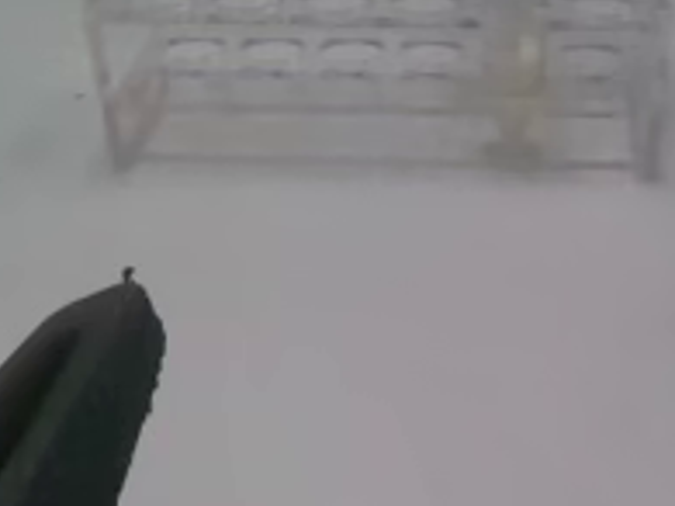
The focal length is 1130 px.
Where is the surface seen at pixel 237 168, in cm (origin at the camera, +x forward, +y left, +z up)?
(50.9, 4.2, 3.6)

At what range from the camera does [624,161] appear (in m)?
0.49

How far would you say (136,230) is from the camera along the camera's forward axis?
18.55 inches

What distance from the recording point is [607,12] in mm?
516

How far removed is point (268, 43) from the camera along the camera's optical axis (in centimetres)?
52.6

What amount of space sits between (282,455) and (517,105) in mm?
209

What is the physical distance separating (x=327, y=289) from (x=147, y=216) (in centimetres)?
9.4

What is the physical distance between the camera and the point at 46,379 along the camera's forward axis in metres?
0.11

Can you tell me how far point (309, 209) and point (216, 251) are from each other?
0.152ft

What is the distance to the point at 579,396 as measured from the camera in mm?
367

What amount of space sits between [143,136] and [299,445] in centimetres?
21.1

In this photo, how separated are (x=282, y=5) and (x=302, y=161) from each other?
0.07 m

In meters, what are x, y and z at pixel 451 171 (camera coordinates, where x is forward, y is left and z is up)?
(0.495, -0.051, 0.035)

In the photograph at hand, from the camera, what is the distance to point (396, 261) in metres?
0.44

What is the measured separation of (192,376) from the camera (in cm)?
39.1

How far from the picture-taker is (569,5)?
0.52 meters

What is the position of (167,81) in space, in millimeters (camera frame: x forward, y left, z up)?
(534, 74, 76)

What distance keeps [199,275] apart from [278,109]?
11.0cm
